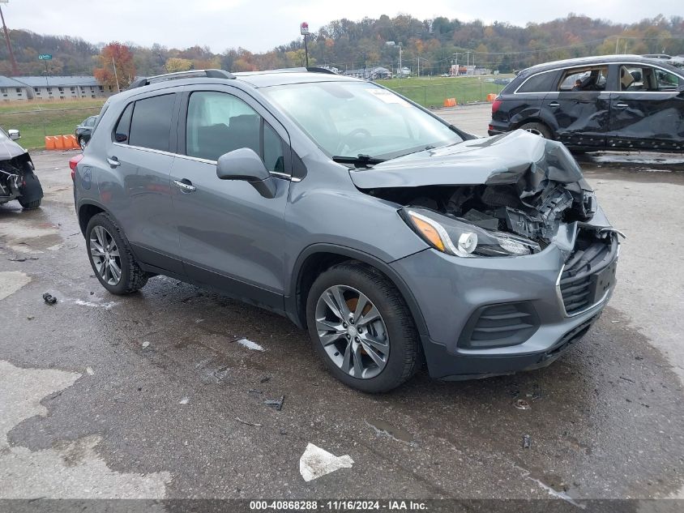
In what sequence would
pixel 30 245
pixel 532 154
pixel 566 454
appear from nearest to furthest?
pixel 566 454 < pixel 532 154 < pixel 30 245

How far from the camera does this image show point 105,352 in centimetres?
407

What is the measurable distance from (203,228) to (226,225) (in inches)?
11.3

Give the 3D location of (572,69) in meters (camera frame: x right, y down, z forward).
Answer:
(4.29, -3.48, 10.09)

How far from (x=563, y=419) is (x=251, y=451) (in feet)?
5.63

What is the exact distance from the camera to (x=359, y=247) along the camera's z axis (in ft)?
9.78

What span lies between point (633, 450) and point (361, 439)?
4.51ft

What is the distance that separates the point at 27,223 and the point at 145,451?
23.7 feet

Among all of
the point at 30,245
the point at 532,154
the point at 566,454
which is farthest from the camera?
the point at 30,245

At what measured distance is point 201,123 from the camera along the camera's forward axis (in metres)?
4.05

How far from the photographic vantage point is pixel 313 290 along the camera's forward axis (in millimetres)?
3324

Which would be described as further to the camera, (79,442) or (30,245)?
(30,245)

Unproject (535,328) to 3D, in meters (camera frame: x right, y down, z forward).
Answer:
(1.00, 0.37, 2.80)

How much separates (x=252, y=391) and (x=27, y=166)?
8233 mm

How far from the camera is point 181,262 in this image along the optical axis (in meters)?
4.25

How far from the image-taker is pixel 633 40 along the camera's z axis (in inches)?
2210

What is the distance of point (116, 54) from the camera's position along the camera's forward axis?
2951 inches

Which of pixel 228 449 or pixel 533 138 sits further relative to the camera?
pixel 533 138

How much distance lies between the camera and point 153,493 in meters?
2.59

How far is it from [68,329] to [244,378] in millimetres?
1904

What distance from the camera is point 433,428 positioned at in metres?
2.98

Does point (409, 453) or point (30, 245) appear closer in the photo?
point (409, 453)

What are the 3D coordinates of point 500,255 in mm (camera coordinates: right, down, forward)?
(812, -4, 2779)
